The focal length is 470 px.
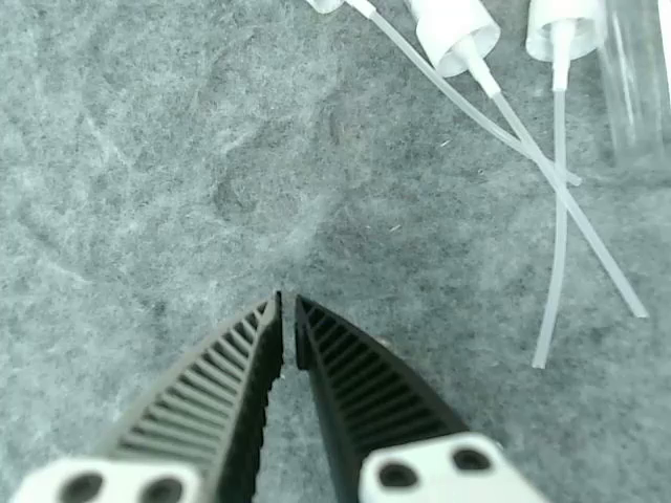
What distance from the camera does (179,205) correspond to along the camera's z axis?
5.89 inches

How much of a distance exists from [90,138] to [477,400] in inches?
5.76

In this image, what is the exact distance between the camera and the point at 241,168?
0.492 feet

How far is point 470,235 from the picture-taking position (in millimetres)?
138

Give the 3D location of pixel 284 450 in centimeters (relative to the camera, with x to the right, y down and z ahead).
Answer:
(-1.4, 5.5, 13.3)

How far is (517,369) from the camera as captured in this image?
0.426 ft

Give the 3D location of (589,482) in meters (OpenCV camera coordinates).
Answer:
(0.066, 0.059, 0.123)

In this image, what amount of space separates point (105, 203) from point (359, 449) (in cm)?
11.6

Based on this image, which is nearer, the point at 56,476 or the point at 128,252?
the point at 56,476

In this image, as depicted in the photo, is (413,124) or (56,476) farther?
(413,124)

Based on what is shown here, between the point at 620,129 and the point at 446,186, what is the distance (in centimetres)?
5.3

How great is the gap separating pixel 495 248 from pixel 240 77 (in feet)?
0.32

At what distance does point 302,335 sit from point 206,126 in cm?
8.0

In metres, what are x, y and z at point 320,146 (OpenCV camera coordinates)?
(-0.005, -0.034, 0.149)

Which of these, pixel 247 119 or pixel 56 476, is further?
pixel 247 119

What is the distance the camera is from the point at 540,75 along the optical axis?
0.14 metres

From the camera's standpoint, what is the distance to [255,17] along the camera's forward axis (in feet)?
0.52

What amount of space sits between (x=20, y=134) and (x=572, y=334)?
0.19m

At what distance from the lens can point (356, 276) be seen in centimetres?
14.0

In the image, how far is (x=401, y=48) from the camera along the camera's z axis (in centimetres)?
15.2

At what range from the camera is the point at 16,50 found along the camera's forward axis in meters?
0.17
